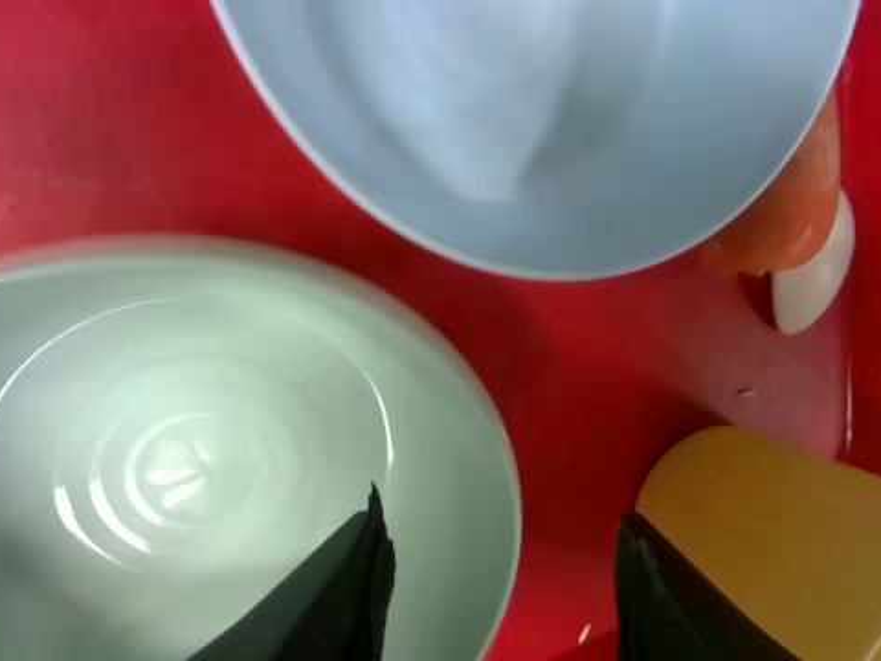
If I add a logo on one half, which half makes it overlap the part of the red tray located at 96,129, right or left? left
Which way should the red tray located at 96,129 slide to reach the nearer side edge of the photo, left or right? left
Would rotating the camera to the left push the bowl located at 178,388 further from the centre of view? no
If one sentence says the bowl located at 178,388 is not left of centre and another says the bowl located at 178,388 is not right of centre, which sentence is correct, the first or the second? the second
